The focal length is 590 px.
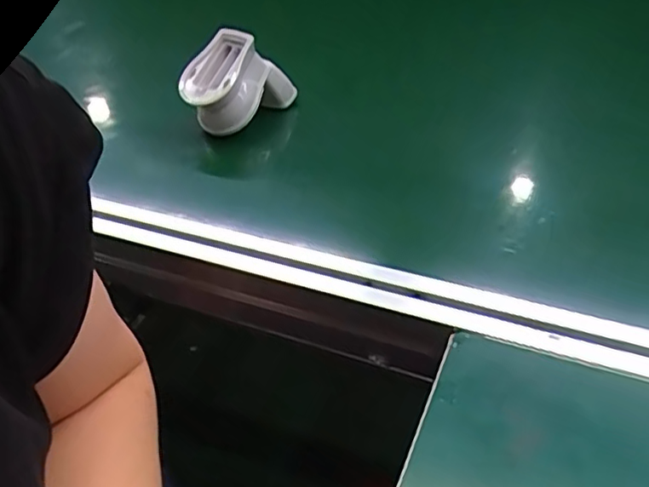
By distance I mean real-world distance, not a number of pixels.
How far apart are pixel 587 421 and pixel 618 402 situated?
2.8cm

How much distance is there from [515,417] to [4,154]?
0.344 meters

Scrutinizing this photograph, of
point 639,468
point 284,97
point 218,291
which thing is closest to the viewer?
point 639,468

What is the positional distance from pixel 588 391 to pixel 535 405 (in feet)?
0.128

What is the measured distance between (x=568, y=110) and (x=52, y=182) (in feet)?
1.118

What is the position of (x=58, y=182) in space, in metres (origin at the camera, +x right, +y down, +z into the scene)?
(-0.119, -0.027, 0.265)

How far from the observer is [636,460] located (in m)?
0.374

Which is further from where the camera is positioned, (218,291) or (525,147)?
(525,147)

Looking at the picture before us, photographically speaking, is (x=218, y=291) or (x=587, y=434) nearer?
(x=587, y=434)

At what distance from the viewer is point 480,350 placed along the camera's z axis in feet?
1.258

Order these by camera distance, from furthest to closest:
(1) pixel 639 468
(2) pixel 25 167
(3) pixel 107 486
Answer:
(1) pixel 639 468 > (3) pixel 107 486 > (2) pixel 25 167

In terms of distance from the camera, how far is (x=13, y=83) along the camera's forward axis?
0.828ft

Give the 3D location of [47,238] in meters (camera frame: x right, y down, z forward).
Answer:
(-0.121, -0.002, 0.259)

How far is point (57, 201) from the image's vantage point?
10.38 inches

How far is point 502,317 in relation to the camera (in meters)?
0.390

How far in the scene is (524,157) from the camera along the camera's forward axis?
0.573 meters

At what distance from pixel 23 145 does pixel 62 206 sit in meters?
0.031

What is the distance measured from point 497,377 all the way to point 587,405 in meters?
0.056

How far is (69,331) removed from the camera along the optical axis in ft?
0.956

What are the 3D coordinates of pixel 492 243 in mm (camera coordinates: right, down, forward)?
(229, 1, 807)

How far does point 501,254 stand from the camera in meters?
0.798

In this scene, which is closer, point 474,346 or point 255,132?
point 474,346

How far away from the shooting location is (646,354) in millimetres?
362
